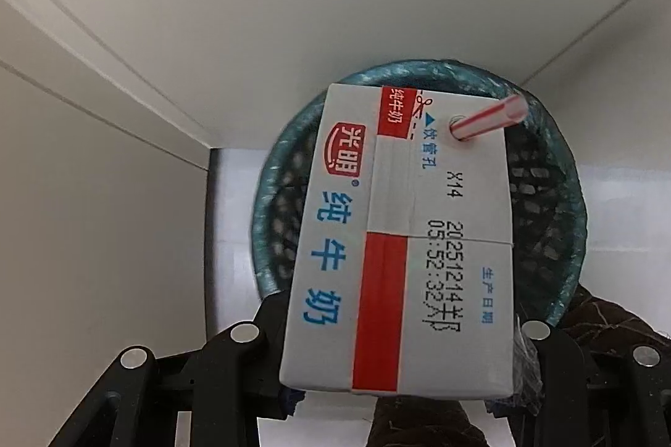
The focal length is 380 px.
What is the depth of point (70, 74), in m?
0.247
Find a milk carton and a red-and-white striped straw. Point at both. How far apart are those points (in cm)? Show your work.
Milk carton: at (401, 261), depth ~ 6.5 cm
Red-and-white striped straw: at (489, 119), depth ~ 6.8 cm
Offset across the image ~ 3.0 cm
Depth offset = 6.8 - 6.5 = 0.3 cm
Total distance = sqrt(offset across the image**2 + depth offset**2) = sqrt(3.0**2 + 0.3**2) = 3.0 cm
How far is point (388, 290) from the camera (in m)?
0.063
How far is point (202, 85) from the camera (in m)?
0.348
